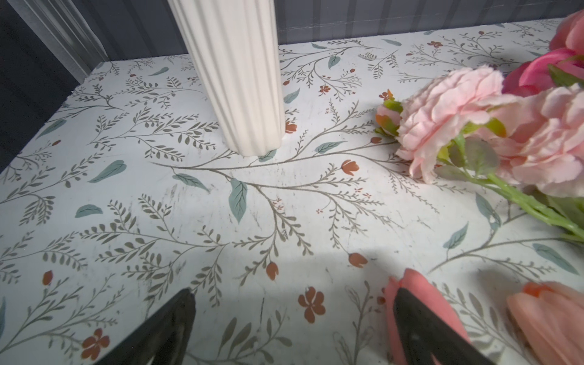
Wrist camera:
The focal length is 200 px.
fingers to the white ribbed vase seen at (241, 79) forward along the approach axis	3 in
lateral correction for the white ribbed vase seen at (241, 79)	left
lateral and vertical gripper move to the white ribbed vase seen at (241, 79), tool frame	1 in to the left, 3 in up
